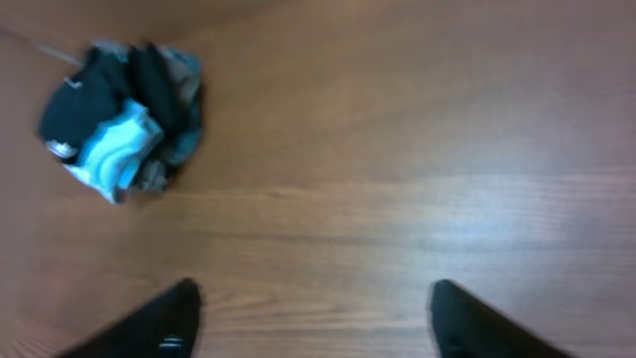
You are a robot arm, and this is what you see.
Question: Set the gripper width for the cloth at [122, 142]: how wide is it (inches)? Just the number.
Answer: 3.4

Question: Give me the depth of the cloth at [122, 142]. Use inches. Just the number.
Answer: 19.7

